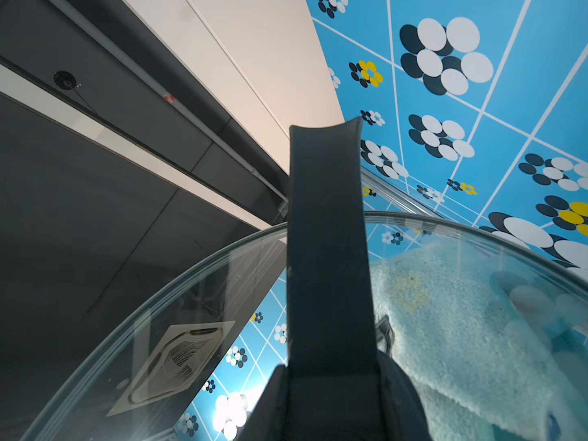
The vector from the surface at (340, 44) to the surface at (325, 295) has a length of 530 mm.
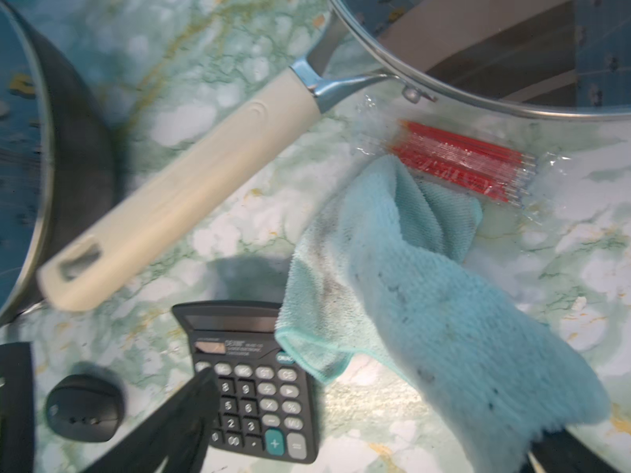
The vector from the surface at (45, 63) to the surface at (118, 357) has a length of 277 mm.
